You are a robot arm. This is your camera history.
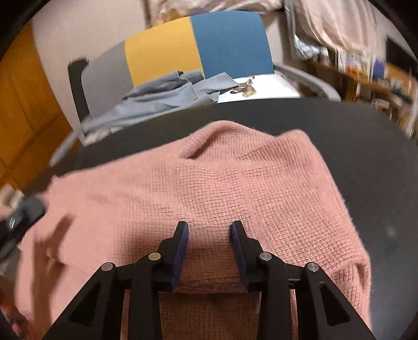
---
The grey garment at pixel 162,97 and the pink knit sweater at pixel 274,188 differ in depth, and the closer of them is the pink knit sweater.
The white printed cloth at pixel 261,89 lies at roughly 544 mm from the camera.
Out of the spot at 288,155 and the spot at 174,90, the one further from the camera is the spot at 174,90.
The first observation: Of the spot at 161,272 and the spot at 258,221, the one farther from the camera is the spot at 258,221.
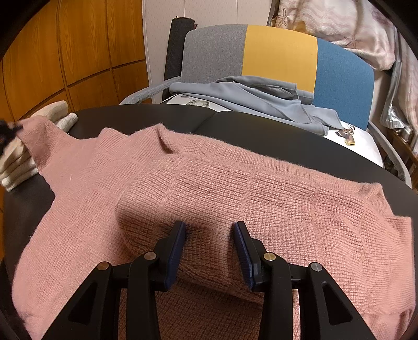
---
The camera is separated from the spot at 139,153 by 200 mm.
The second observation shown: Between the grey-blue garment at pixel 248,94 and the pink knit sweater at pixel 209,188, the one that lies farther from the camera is the grey-blue garment.
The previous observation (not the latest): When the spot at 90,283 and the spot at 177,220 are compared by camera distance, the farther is the spot at 177,220.
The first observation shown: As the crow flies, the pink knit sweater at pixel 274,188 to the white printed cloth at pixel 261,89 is 581 mm.
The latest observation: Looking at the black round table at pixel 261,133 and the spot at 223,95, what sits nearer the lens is the black round table at pixel 261,133.
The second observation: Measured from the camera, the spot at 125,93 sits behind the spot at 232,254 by 926 mm.
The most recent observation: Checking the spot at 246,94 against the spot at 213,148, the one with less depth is the spot at 213,148.
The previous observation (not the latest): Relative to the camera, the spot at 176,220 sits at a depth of 127 mm.
